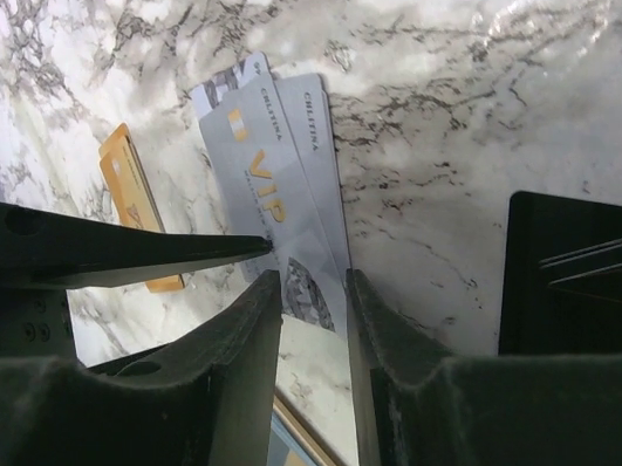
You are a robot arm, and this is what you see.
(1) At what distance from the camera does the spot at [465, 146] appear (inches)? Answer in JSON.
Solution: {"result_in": 4.3}
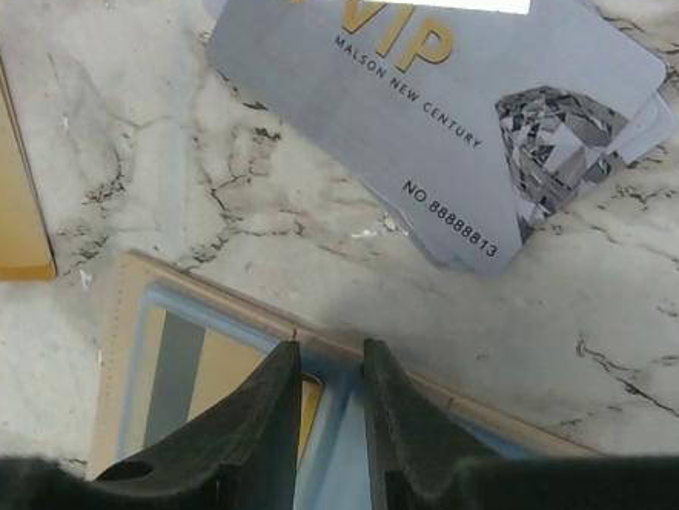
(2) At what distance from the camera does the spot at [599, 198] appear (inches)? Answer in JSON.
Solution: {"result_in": 4.8}
